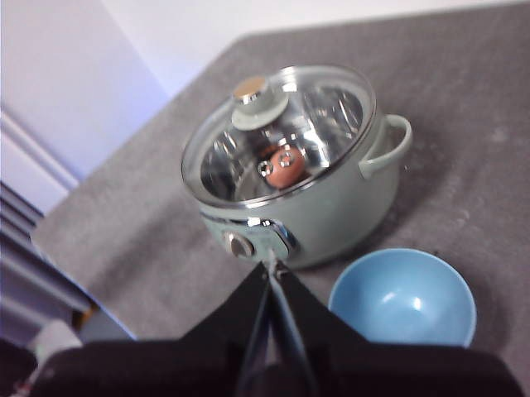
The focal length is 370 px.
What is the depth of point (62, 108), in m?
1.352
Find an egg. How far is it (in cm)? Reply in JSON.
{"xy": [283, 168], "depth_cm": 46.4}
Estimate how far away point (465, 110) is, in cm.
51.4
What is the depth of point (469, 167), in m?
0.451
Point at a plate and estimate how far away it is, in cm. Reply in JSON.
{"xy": [403, 298], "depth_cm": 36.2}
